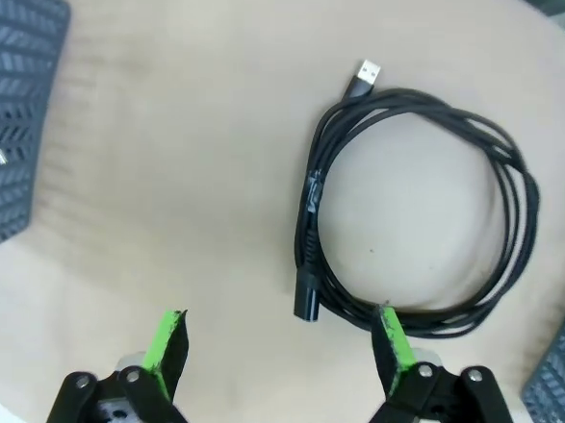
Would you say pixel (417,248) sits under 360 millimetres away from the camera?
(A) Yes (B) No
A

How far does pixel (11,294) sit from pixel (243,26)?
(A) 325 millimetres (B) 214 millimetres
A

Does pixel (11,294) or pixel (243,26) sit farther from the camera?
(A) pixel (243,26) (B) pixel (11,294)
B

